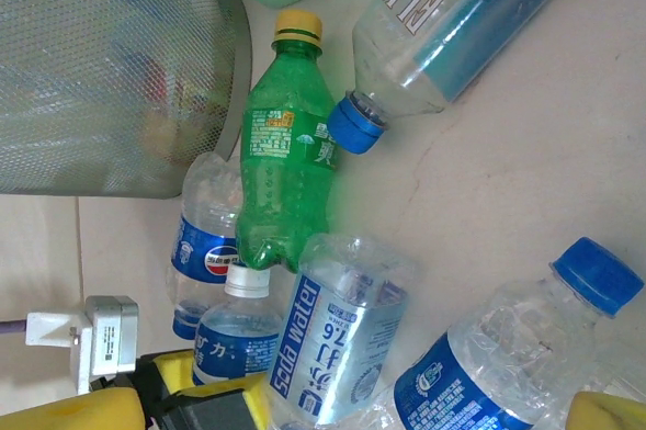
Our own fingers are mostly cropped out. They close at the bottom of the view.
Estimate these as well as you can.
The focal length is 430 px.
### What vertical offset, in the gripper frame, lies between the green bottle at x=289, y=148 and the gripper's approach axis? [metres] Return JSON. Positive means down.
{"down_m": -0.016}

### What vertical offset, in the gripper frame, lies between the yellow cap at x=296, y=24 and the gripper's approach axis? [metres] Return JSON. Count down as positive.
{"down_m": -0.082}

### Would the yellow cap at x=296, y=24 remain out ahead of the end effector after it moves 0.47 metres forward? Return JSON.
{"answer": false}

### Do we move right or left to line up with the yellow cap at x=296, y=24? Return JSON.
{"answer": "left"}

### tcp to the green bottle at x=289, y=148 along the approach axis, how far
[metres] Return JSON.
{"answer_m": 0.186}

### Determine the left-right offset of the green bottle at x=289, y=148 from the fingertips. [metres] Return JSON. Count left as positive.
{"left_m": 0.038}

